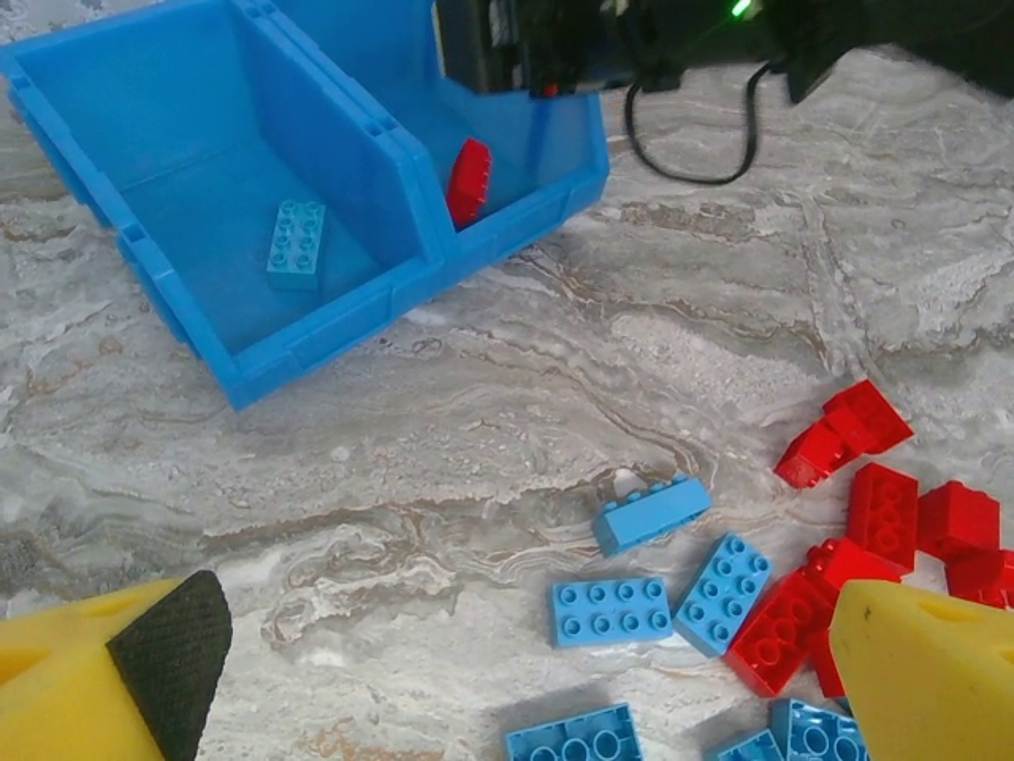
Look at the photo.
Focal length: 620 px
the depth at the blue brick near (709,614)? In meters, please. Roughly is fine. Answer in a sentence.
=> The distance from the camera to the blue brick near (709,614) is 0.34 meters.
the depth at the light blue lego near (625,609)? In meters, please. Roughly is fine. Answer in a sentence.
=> The distance from the camera to the light blue lego near (625,609) is 0.34 meters.
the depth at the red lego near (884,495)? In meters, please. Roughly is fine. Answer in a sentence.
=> The distance from the camera to the red lego near (884,495) is 0.39 meters.
